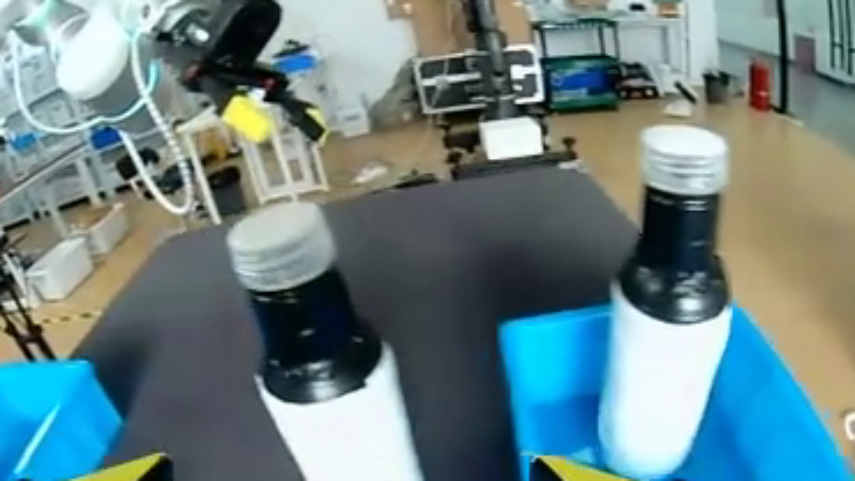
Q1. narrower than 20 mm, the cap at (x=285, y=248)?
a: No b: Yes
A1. a

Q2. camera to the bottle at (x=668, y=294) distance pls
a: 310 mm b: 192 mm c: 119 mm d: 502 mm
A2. b

